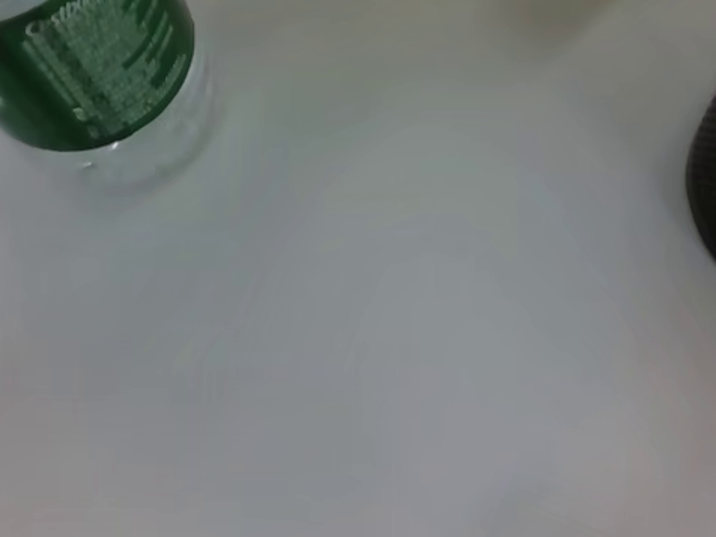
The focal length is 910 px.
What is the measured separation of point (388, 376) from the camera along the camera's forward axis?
224 mm

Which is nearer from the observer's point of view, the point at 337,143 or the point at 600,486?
the point at 600,486

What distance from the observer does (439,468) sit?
215 millimetres

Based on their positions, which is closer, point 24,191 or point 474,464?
point 474,464

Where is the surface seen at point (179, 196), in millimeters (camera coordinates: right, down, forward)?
(-49, -20, 248)

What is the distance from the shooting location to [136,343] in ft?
0.769

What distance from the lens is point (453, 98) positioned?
0.249m

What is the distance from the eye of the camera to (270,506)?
0.709ft

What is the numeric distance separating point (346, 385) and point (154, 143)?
8.0 cm

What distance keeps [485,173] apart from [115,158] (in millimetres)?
96

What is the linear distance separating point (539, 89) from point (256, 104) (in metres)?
0.078

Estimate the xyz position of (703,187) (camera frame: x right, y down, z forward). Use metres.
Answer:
(0.082, -0.019, 0.221)

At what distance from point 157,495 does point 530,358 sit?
0.095 metres

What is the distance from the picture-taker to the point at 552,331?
0.223 meters

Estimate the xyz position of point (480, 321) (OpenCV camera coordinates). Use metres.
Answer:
(0.030, 0.013, 0.226)

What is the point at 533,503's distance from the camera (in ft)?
0.688

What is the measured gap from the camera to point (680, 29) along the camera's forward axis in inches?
9.77

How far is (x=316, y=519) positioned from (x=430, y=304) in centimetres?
5.9

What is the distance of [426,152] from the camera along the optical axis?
0.801 feet

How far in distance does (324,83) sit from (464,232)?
6.0cm
